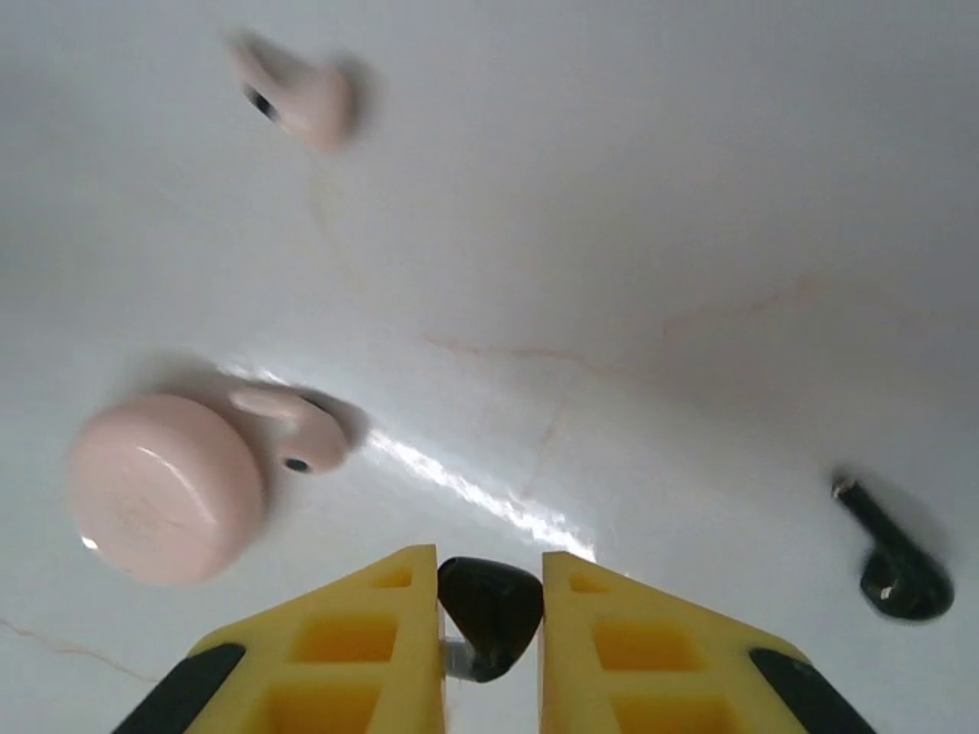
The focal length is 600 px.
- Suppose the image is cut in two down the middle and only the left piece is saved. Is the closed pink case seen at (161,487) in the saved piece?
[A] yes
[B] no
- [A] yes
- If this photo were rotated 360 degrees, which side would the closed pink case seen at (161,487) be on, right or left?
[A] left
[B] right
- [A] left
